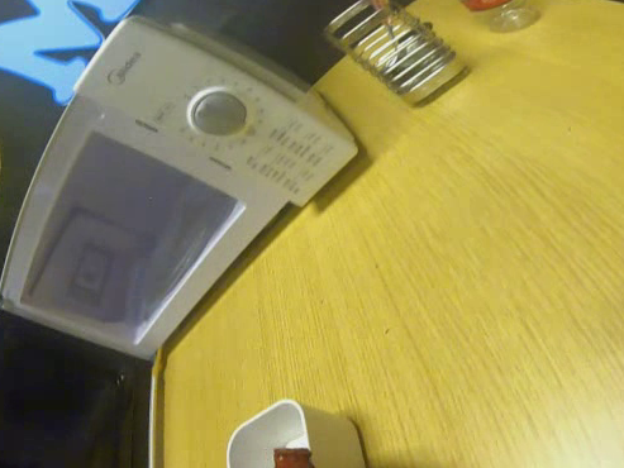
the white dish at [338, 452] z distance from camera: 0.179 meters
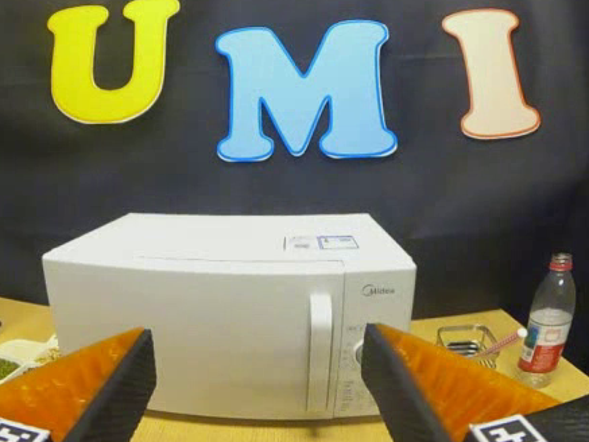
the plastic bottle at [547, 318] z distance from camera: 0.490 meters
